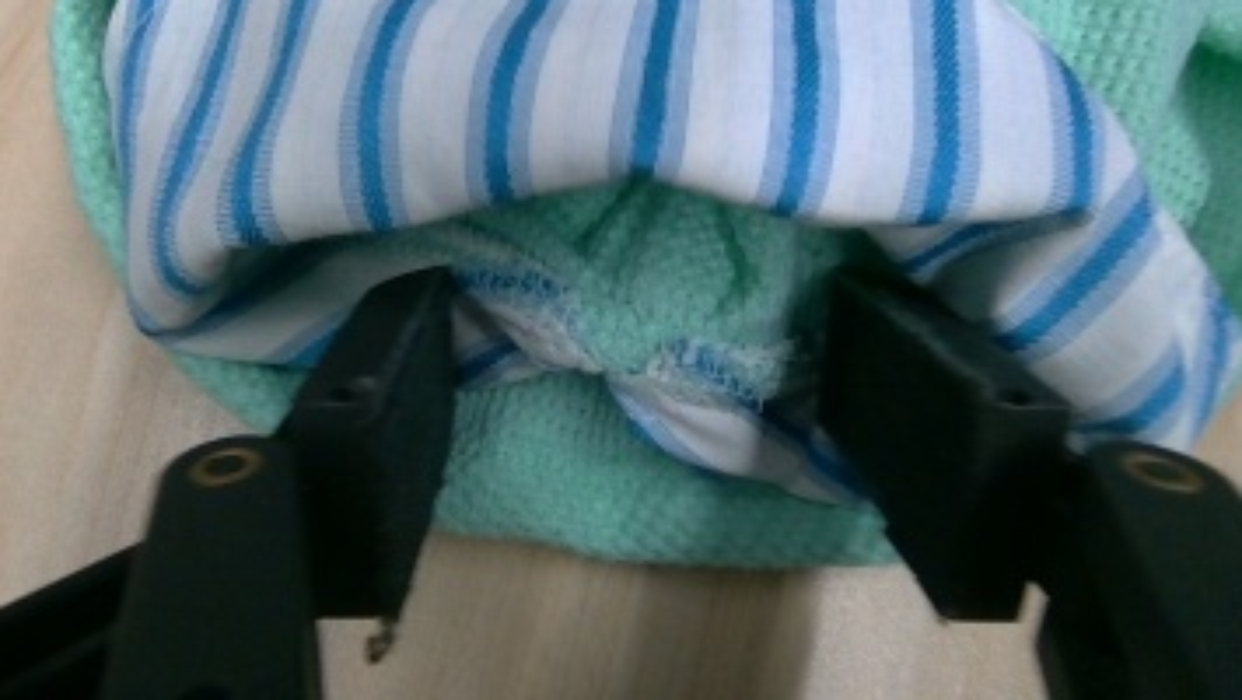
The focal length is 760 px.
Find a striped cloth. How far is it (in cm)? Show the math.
Position in the image: (421, 43)
Edge pixels: (124, 178), (1138, 178)
Span in the image = 1138 - 124 = 1014 px
Real span ≈ 10.9 cm
Distance = focal length × real span / span in the image = 760 × 10.9 / 1014 = 8.2 cm
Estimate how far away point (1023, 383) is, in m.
0.069
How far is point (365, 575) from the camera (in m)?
0.069
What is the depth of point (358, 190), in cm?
7.7
